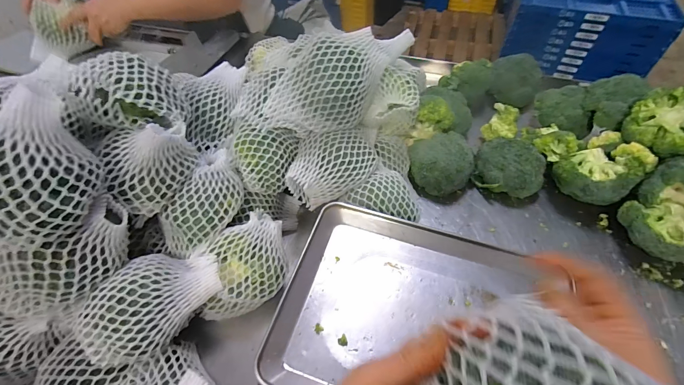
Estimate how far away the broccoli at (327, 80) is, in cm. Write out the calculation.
Opposite edges: (260, 126), (411, 33)
True size ≈ 27.7 cm
Apparent size = √((411 − 260)² + (126 − 33)²) = 177 px
Focal length ≈ 320 px
Depth = focal length × true size / apparent size = 320 × 27.7 / 177 = 50.1 cm
